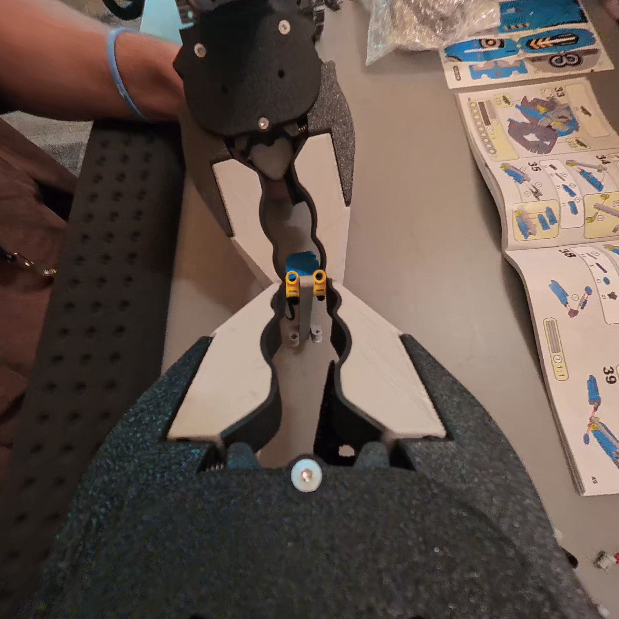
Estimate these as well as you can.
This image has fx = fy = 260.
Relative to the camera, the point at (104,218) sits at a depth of nine inches.
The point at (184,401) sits three inches from the camera.
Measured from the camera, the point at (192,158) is six inches away.
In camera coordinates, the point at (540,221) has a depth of nine inches.
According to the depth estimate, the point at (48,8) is eight inches from the camera.
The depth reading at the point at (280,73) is five inches.
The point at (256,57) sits five inches from the camera.
